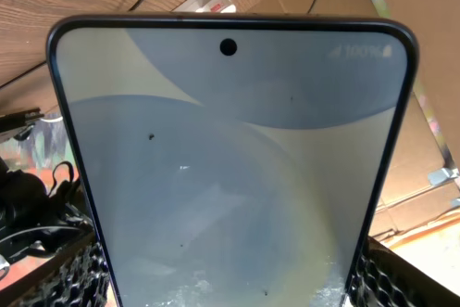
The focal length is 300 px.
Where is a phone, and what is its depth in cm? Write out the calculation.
Location: (233, 111)
Edge pixels: (76, 159), (389, 159)
Apparent size = 389 − 76 = 313 px
True size ≈ 7.4 cm
Depth = focal length × true size / apparent size = 300 × 7.4 / 313 = 7.1 cm
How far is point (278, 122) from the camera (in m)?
0.067
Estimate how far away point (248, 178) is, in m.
0.074
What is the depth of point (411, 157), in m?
0.919
